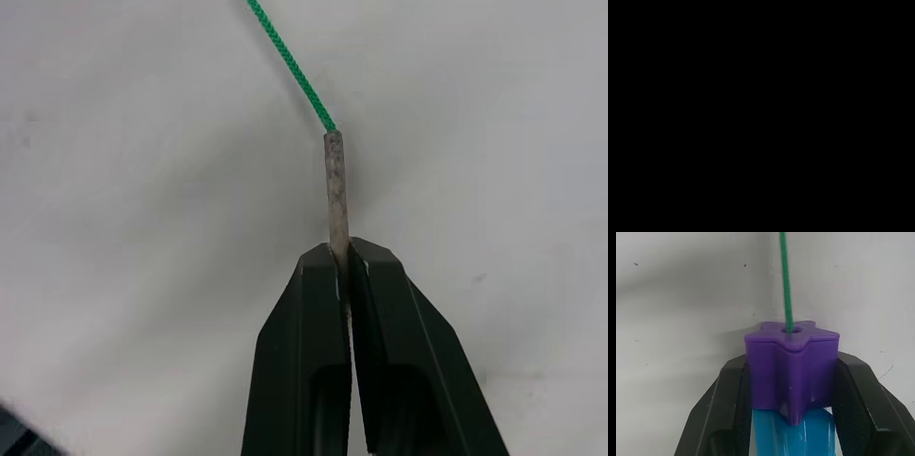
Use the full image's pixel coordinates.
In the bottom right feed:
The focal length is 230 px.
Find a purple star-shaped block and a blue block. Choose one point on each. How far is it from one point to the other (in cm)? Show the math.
Purple star-shaped block: at (792, 374), depth ≈ 7.4 cm
Blue block: at (794, 446), depth ≈ 8.6 cm
Gap in the image plane ≈ 2.9 cm
Depth gap = 8.6 - 7.4 = 1.2 cm
Straight-line distance = √(gap in the image plane² + depth gap²) = √(2.9² + 1.2²) = 3.1 cm
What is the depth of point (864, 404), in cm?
6.1
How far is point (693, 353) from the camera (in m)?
0.116
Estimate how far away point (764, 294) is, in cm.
10.3
